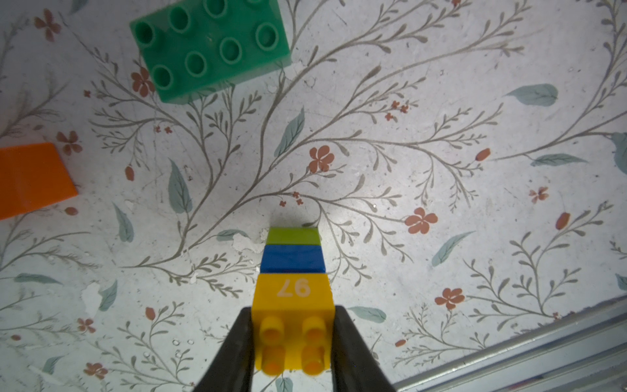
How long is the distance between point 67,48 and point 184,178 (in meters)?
0.080

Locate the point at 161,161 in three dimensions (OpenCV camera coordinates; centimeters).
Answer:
(-7.8, -1.8, 12.6)

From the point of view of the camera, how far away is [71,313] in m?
0.163

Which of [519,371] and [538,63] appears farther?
[519,371]

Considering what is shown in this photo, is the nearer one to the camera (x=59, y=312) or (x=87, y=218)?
(x=87, y=218)

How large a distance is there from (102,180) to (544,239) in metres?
0.272

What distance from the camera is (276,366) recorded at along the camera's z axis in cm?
7.9

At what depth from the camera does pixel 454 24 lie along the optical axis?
0.340 feet

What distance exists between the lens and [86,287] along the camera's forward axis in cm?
15.5

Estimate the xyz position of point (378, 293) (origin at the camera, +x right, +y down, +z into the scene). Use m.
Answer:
(0.055, 0.064, 0.151)

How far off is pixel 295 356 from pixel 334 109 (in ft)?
0.348

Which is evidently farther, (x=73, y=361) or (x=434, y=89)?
(x=73, y=361)

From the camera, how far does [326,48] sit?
10.8cm

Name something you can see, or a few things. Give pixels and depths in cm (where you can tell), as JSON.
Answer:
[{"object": "aluminium rail", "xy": [543, 356], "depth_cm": 16.4}, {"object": "orange brick", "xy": [30, 176]}, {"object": "lime brick", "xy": [293, 236], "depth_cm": 13.0}, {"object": "blue brick", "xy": [292, 259]}, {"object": "yellow brick", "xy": [292, 294], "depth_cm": 8.5}, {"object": "dark green long brick", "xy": [210, 47], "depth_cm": 8.8}]

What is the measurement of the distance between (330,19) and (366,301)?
0.522 feet

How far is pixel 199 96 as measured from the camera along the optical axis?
11.1cm

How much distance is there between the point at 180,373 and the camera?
17.8cm

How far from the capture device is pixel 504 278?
14.6 centimetres
